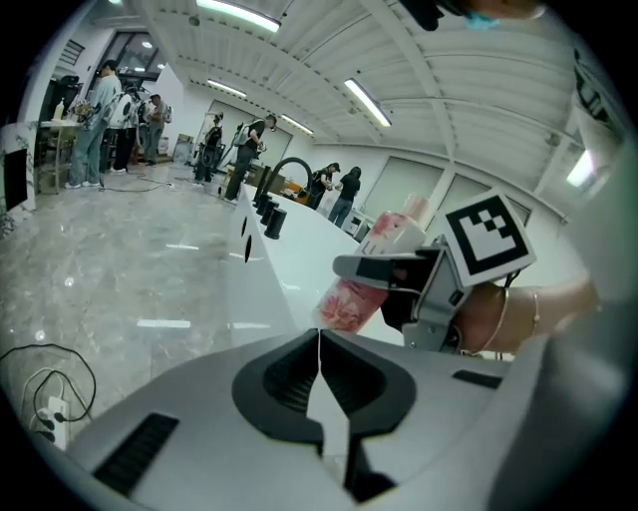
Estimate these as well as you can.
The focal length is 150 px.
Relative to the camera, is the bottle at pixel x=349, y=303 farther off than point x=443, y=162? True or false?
False.
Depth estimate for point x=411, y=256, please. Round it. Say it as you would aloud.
Twelve centimetres.
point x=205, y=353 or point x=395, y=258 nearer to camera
Point x=395, y=258.
